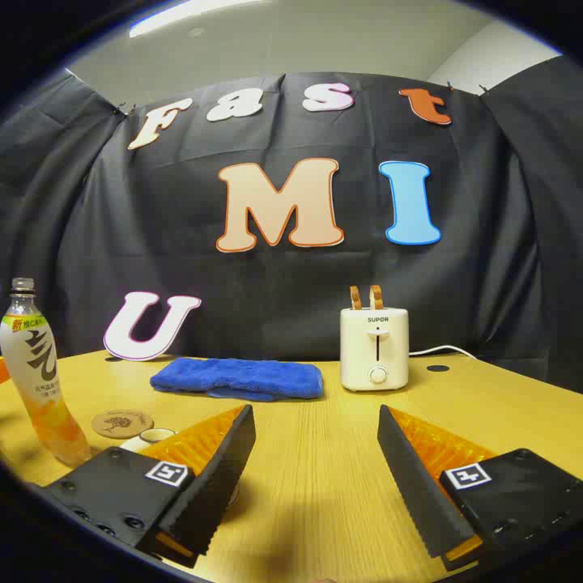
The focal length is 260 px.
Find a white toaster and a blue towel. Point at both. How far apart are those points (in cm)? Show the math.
White toaster: at (372, 329), depth: about 44.6 cm
Blue towel: at (221, 377), depth: about 42.5 cm
Offset in the image plane: about 29.0 cm
Depth offset = 44.6 - 42.5 = 2.1 cm
Distance = sqrt(offset in the image plane^2 + depth offset^2) = sqrt(29.0^2 + 2.1^2) = 29.1 cm
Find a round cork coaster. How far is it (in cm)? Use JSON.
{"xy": [134, 422], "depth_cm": 25.4}
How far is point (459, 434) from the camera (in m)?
0.257
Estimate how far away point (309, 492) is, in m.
0.174
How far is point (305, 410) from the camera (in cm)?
37.8
